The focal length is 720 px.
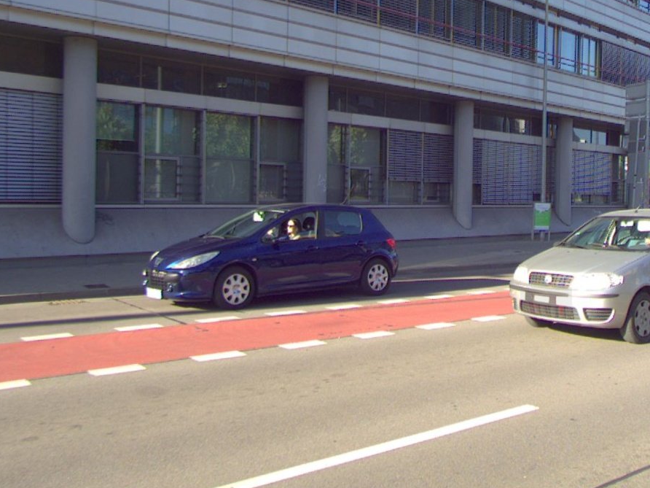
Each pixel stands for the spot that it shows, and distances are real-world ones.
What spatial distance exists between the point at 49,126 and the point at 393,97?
9819 mm

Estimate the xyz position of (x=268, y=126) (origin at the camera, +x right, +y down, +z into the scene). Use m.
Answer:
(-1.40, -2.90, 18.56)

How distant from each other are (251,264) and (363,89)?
10.7 meters

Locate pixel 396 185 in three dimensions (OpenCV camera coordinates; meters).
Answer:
(2.16, -1.69, 21.51)

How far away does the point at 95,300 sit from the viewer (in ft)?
37.2

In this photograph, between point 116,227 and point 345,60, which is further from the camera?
point 345,60

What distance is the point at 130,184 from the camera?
16190 millimetres

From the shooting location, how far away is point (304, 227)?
11.8 meters

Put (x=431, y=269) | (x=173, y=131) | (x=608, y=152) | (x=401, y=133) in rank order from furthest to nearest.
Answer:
1. (x=608, y=152)
2. (x=401, y=133)
3. (x=173, y=131)
4. (x=431, y=269)

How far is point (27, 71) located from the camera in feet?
48.0

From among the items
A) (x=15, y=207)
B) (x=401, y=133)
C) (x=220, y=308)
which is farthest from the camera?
(x=401, y=133)

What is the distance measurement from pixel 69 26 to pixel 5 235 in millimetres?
3933

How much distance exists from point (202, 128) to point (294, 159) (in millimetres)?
2842

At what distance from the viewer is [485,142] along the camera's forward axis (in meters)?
23.7

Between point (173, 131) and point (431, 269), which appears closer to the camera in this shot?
point (431, 269)

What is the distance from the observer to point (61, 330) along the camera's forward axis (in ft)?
28.5

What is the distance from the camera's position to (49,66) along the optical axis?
15.0 m

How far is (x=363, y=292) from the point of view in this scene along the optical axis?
39.5 ft

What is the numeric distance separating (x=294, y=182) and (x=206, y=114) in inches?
119

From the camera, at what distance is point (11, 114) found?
47.4 ft

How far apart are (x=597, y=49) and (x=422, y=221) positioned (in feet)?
36.9

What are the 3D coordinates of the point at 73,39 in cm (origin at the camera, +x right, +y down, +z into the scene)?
(-483, -382, 1439)
